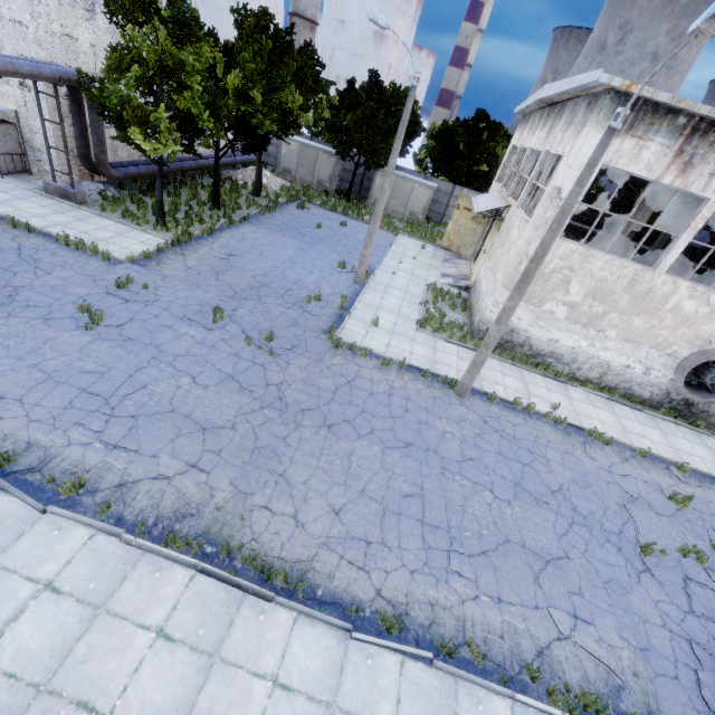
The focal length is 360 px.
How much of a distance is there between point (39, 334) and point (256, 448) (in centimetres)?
717

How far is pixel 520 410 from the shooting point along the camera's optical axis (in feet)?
43.9

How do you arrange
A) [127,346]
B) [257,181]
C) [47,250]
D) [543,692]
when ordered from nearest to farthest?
[543,692], [127,346], [47,250], [257,181]

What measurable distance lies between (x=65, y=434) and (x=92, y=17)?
21.4m

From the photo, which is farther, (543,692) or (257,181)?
(257,181)

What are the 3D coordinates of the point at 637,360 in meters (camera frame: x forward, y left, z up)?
(15.35, -12.02, -0.12)

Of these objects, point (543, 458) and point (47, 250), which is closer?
point (543, 458)

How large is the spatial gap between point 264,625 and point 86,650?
8.48ft

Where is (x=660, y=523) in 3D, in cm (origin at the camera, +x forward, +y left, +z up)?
(1054, -894, -489)

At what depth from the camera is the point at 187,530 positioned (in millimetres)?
7039

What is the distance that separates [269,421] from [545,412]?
10.1 metres

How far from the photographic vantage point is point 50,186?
17.2m

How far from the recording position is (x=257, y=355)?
11.9 m

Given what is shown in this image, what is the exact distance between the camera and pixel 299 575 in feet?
21.7

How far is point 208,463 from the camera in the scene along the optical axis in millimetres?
8312

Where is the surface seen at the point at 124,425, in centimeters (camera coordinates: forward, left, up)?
(848, 553, -160)

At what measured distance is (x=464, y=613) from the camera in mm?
7152

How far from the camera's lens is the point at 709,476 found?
13.1 m

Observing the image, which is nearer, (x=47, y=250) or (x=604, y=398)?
(x=47, y=250)

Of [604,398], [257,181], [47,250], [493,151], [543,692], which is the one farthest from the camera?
[493,151]

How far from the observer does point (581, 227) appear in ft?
88.4

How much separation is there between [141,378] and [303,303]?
7.33 metres

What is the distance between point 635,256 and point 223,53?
32.2 m
